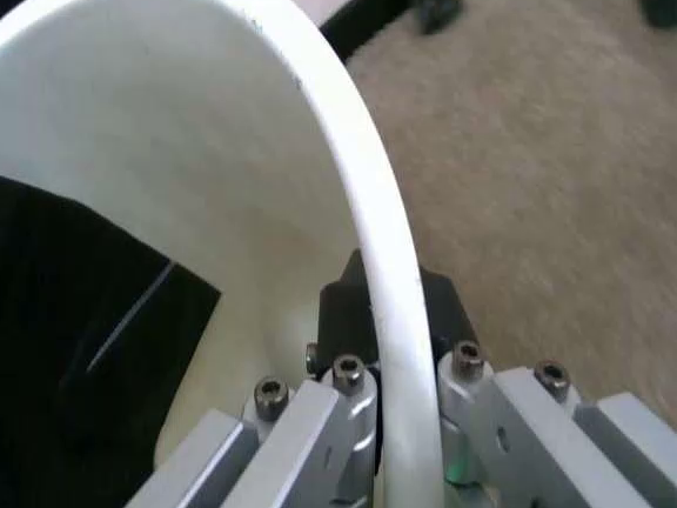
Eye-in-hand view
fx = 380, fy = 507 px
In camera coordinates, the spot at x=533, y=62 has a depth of 39.5 cm.
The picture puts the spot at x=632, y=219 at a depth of 31.3 cm.
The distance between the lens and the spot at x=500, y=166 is 37.1 cm.
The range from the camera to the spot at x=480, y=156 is 38.3 cm.
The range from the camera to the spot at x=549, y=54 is 39.1 cm.
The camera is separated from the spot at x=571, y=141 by 35.3 cm.
